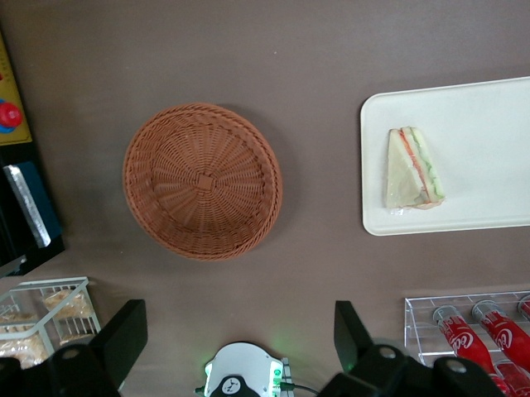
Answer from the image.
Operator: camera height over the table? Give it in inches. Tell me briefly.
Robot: The camera is at 23.6 in.
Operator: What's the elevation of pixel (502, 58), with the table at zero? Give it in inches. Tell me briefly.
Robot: It's 0.0 in up.
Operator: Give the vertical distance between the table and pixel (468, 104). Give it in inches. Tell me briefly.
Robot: Its height is 0.0 in.
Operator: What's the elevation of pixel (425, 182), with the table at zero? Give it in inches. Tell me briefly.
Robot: It's 2.1 in up.
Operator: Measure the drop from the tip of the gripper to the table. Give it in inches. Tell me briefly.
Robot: The tips are 18.2 in up.
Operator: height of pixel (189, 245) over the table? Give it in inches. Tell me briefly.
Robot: It's 1.5 in up.
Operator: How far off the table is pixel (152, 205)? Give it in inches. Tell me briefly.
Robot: It's 1.0 in up.
